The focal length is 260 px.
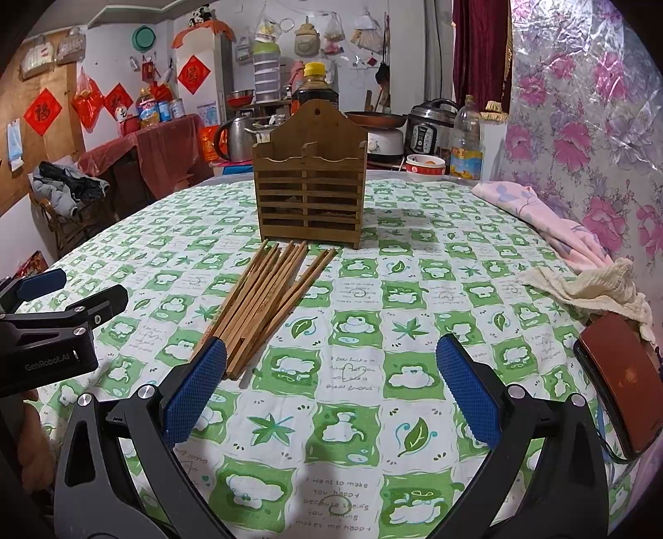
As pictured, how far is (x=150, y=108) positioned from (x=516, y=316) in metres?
2.20

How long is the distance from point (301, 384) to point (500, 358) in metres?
0.16

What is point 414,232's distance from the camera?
37.1 cm

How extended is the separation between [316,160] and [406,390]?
263mm

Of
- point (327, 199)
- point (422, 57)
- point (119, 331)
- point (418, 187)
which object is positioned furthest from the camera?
point (422, 57)

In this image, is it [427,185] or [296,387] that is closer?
[296,387]

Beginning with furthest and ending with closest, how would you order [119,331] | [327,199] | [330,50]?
[330,50] → [327,199] → [119,331]

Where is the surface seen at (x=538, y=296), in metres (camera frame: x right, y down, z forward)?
(0.248, 0.037, 0.231)

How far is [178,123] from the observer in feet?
5.07

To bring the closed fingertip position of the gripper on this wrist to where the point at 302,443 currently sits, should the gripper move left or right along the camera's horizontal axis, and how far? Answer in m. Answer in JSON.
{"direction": "left", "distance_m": 0.019}

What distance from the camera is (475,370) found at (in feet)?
0.25

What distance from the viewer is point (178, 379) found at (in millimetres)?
72

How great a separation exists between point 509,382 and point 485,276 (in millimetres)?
154

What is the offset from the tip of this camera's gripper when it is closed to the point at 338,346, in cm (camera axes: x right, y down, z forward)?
(0.4, 2.8, 6.7)

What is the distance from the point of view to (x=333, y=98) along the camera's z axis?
0.32 metres

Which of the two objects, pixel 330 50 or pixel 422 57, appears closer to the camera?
pixel 422 57

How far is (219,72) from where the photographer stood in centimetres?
178.2

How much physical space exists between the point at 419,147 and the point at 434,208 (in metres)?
0.52

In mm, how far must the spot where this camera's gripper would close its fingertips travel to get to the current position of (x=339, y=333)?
82

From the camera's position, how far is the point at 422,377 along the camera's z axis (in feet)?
0.54

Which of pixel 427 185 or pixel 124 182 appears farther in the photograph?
pixel 124 182

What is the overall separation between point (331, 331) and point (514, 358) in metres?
0.16

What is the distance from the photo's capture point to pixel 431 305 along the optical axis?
0.763ft

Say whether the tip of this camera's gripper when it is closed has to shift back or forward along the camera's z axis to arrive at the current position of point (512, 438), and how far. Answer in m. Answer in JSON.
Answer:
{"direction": "back", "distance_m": 0.086}

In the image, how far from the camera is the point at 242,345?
0.18m

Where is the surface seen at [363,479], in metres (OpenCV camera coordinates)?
(0.018, 0.121, 0.105)

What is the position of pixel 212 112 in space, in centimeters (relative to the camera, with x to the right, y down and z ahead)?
(-116.6, -149.5, 197.0)
